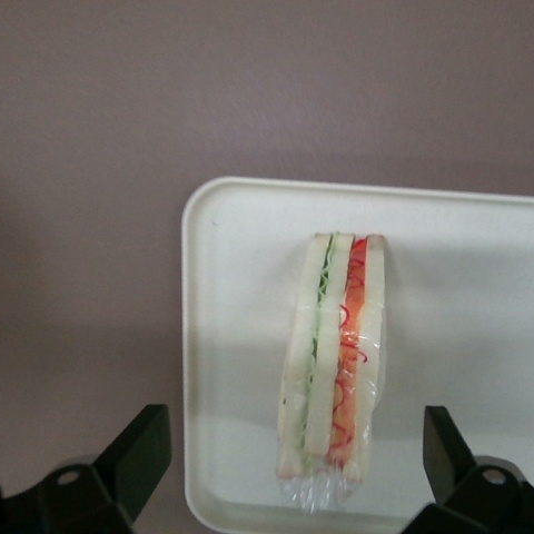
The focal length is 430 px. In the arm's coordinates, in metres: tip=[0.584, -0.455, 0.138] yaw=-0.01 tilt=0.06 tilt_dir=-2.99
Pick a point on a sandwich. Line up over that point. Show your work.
Sandwich: at (332, 356)
Spot straight below the gripper: (314, 356)
Offset right in the image ≈ 0.009 m
Offset up in the image ≈ 0.000 m
Image right, in the arm's axes = (cos(yaw), sin(yaw)) = (cos(-0.01), sin(-0.01)) = (1.000, -0.010)
Image up, in the arm's axes = (-sin(yaw), cos(yaw)) = (0.010, 1.000)
Move = offset right * image right + offset up * image up = 0.009 * (1.000, -0.010) + 0.000 * (0.010, 1.000) = (0.009, 0.000) m
Target = tip + move = (0.584, -0.455) + (0.009, 0.000) = (0.593, -0.455) m
Distance to move = sqrt(0.009^2 + 0.000^2) = 0.009 m
Lined up before the move (within 0.02 m)? 0.009 < 0.02, so yes
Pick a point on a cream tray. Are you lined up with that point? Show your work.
Cream tray: at (528, 334)
Spot straight below the gripper: (314, 356)
Offset right in the image ≈ 0.140 m
Offset up in the image ≈ -0.015 m (measured parallel to the ground, though from here the point appears above the landing spot)
Image right, in the arm's axes = (cos(yaw), sin(yaw)) = (cos(-0.01), sin(-0.01)) = (1.000, -0.010)
Image up, in the arm's axes = (-sin(yaw), cos(yaw)) = (0.010, 1.000)
Move = offset right * image right + offset up * image up = 0.140 * (1.000, -0.010) + (-0.015) * (0.010, 1.000) = (0.140, -0.016) m
Target = tip + move = (0.584, -0.455) + (0.140, -0.016) = (0.724, -0.471) m
Distance to move = sqrt(0.140^2 + (-0.016)^2) = 0.141 m
Lined up (within 0.02 m)? 0.141 >= 0.02, so no
